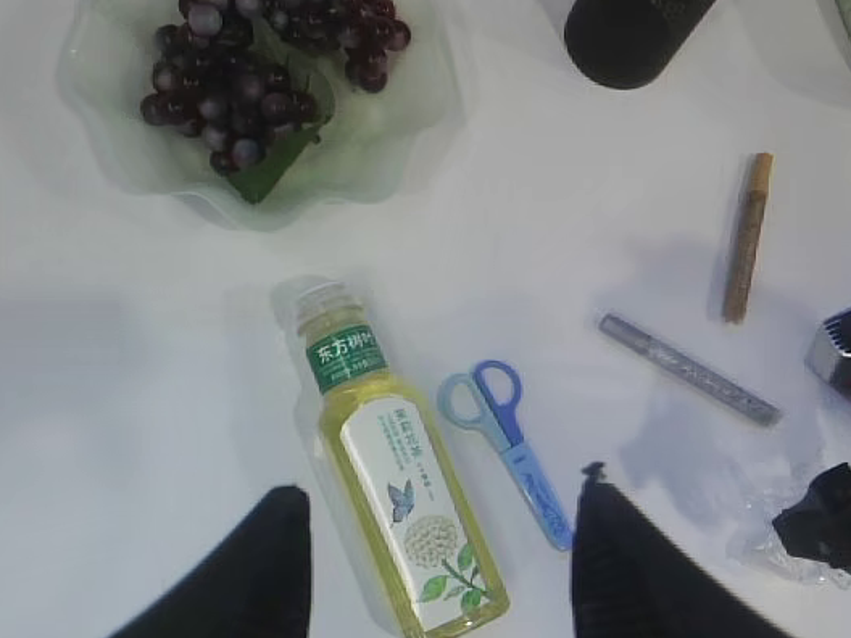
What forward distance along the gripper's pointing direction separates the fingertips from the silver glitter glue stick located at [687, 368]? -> About 37.0 cm.
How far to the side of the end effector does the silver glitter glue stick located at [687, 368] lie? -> Probably 16.1 cm to the right.
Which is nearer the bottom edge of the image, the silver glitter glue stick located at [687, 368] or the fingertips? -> The fingertips are closer to the bottom edge than the silver glitter glue stick located at [687, 368].
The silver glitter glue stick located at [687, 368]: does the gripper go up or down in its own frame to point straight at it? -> You'd move down.
